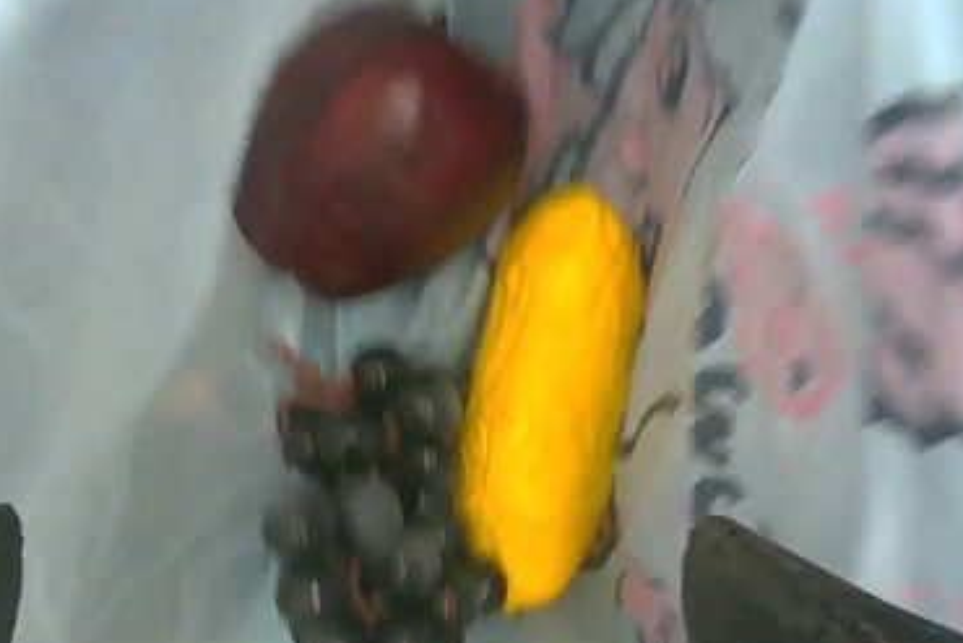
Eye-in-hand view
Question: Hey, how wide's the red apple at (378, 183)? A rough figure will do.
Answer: It's about 7 cm across.

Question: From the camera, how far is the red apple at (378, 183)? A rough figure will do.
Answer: The camera is 29 cm from the red apple at (378, 183).

